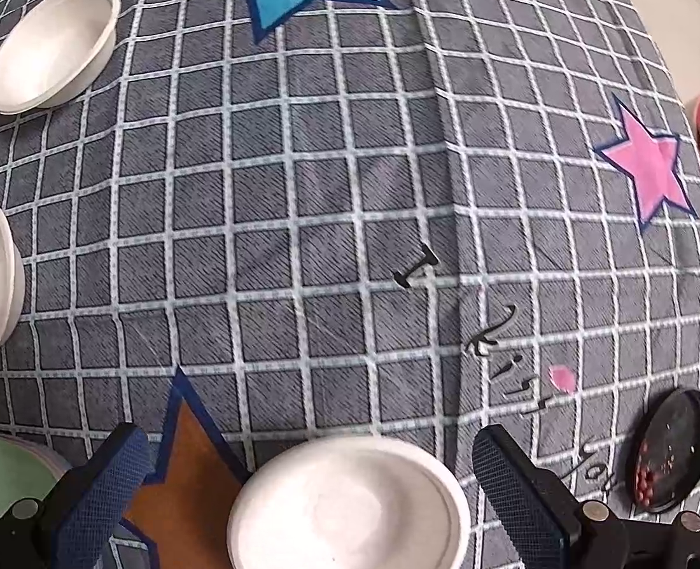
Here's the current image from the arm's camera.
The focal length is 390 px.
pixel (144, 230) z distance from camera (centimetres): 21.4
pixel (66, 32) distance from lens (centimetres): 21.2
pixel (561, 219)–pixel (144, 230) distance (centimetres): 27.7
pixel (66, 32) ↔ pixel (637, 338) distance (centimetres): 53.1
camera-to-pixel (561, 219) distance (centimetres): 24.4
